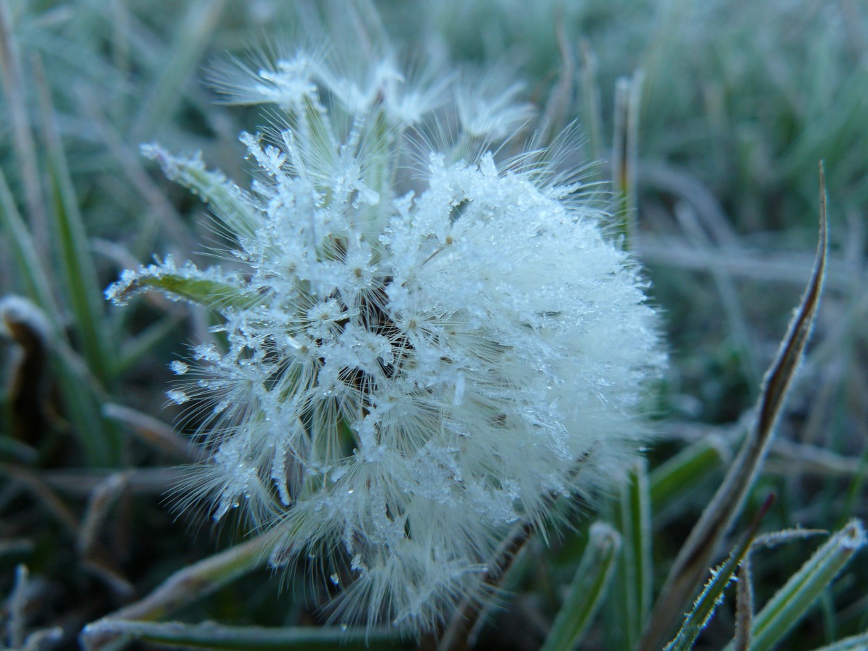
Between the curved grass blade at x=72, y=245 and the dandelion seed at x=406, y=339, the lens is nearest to the dandelion seed.
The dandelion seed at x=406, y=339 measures 4 centimetres across.
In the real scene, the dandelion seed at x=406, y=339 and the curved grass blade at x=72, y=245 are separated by 4 centimetres, point to point.
